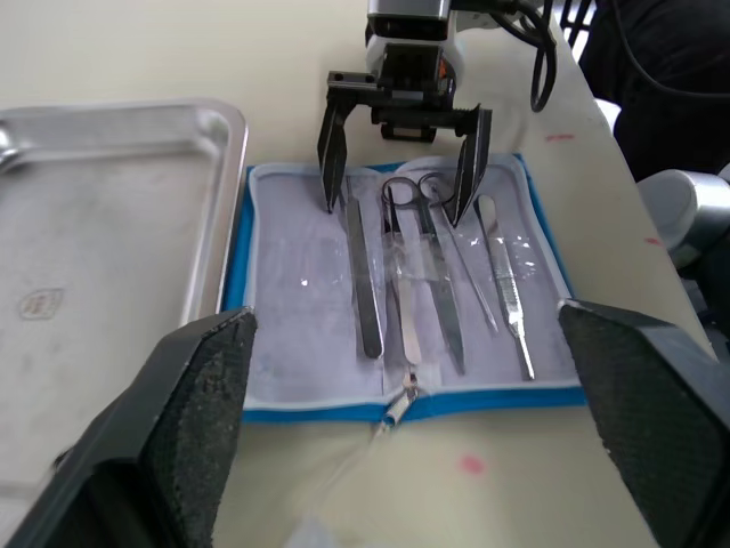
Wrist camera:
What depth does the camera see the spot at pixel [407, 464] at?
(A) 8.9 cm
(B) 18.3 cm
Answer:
B
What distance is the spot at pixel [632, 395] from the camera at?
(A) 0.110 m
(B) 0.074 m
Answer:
B
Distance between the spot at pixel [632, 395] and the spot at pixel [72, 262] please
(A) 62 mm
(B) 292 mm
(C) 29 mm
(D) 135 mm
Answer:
B
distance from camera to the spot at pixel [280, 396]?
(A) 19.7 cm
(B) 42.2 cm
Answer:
A
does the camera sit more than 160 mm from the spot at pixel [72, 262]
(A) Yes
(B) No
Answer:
A
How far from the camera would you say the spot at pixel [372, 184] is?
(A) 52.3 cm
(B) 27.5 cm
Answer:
B
